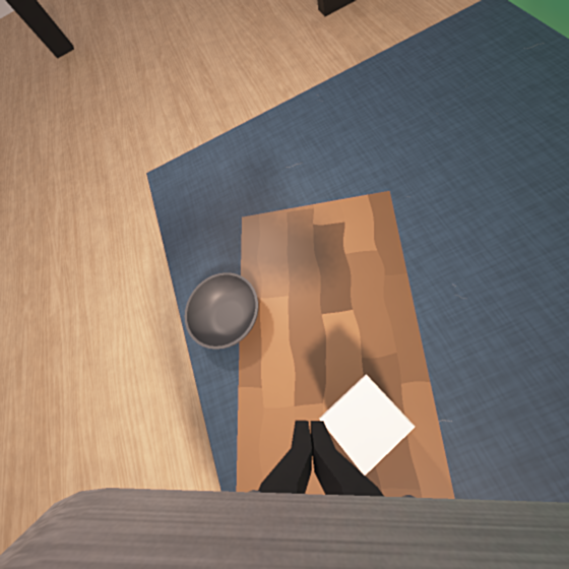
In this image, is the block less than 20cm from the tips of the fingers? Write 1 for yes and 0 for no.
1

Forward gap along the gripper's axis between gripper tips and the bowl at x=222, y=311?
Approx. 24.5cm.

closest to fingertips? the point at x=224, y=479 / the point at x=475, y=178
Nearer: the point at x=224, y=479

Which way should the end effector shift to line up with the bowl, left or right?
That's left.

